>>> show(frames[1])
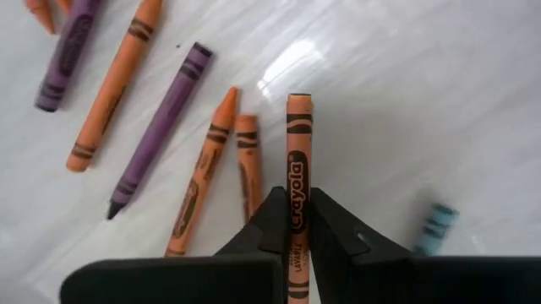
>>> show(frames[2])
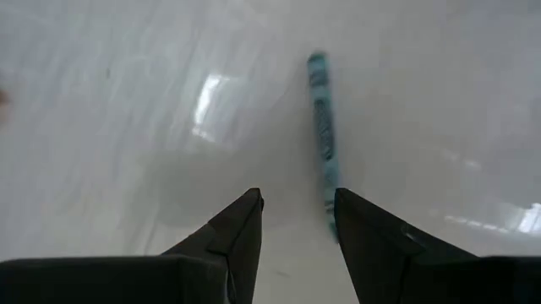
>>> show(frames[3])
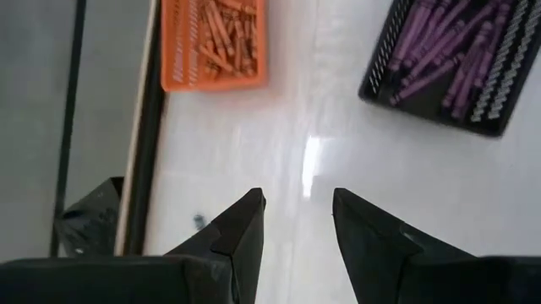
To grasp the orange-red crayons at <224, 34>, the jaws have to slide left.
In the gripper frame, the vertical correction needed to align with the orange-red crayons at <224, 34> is 3 inches up.
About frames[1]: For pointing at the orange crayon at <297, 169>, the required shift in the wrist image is up.
